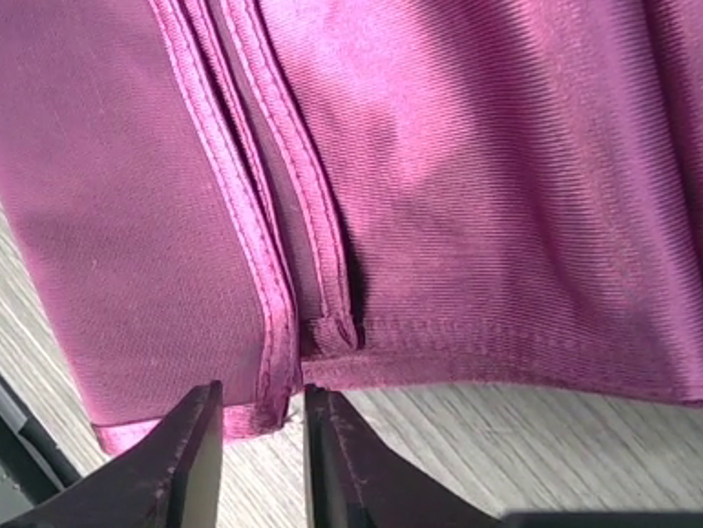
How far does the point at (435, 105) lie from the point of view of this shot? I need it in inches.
~4.9 in
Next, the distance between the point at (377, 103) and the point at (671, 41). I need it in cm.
~4.7 cm
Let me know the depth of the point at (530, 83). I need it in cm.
~11.1 cm
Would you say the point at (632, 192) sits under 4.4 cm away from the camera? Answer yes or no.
no
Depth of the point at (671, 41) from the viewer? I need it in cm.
~10.6 cm
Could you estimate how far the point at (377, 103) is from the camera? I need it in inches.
~5.1 in
